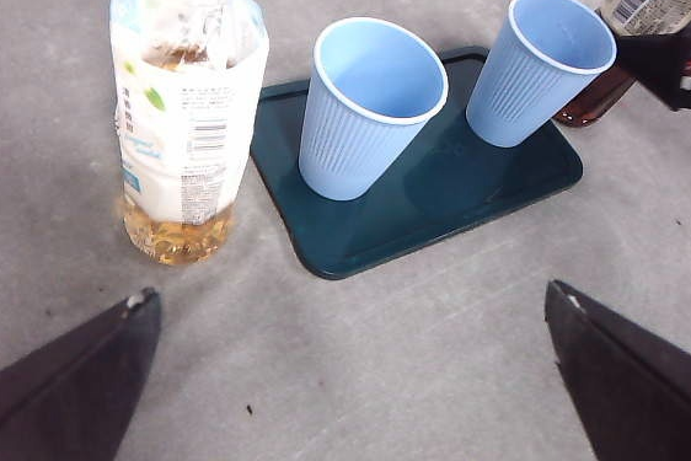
Q: If this photo were cropped to just its left half, would most of the tray at [450, 183] survive the crop?
A: No.
Q: Compared with the spot now at the image centre, does the tray at [450, 183] slip out of the picture earlier or later when the camera turns left?
A: Earlier.
